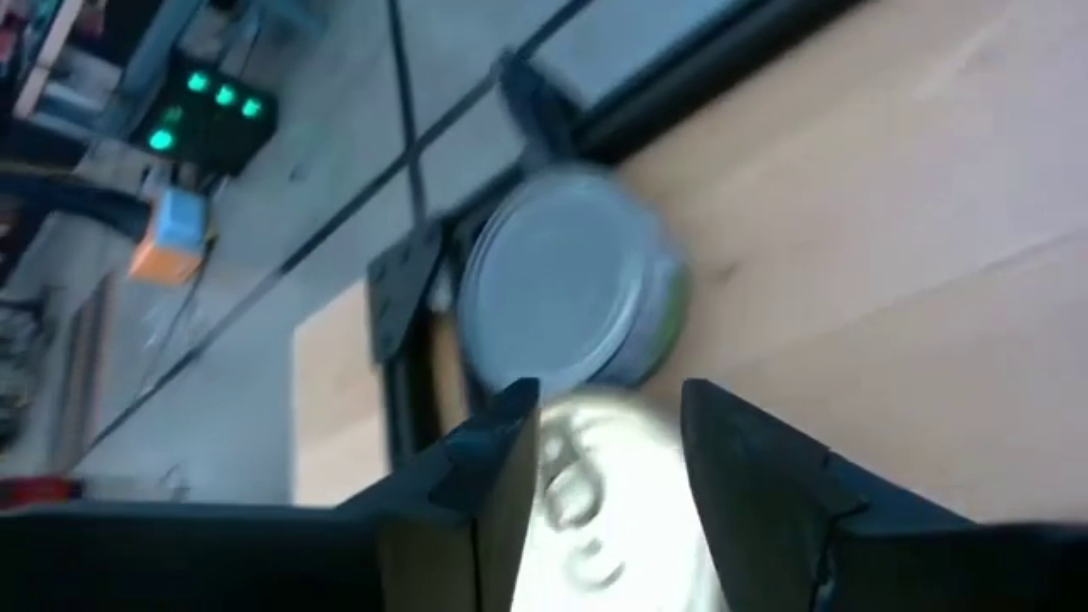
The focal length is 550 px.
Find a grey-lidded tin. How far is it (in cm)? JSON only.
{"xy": [561, 289], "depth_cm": 19.0}
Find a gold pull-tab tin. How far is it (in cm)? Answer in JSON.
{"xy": [595, 495], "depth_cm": 16.3}
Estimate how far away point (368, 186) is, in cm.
119.7
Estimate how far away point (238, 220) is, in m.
1.579
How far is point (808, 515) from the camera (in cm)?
6.1
